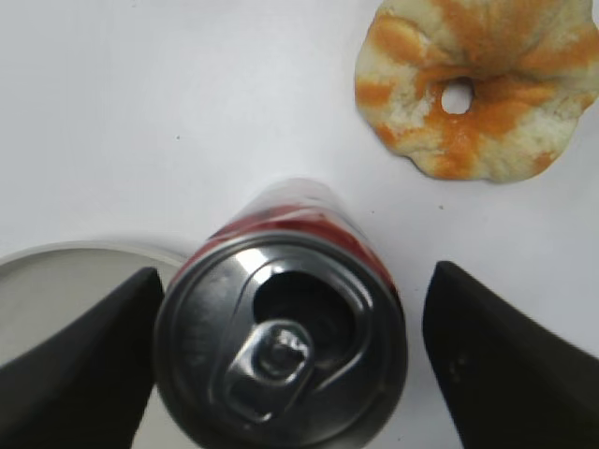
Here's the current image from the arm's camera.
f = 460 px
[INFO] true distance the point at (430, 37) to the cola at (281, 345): 147 millimeters
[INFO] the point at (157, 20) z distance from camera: 224 millimeters
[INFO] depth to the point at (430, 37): 185 millimeters
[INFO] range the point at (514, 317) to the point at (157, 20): 206 millimeters
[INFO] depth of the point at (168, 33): 225 millimeters
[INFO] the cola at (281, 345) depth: 88 millimeters
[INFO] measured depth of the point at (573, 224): 229 millimeters
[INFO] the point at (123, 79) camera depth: 228 millimeters
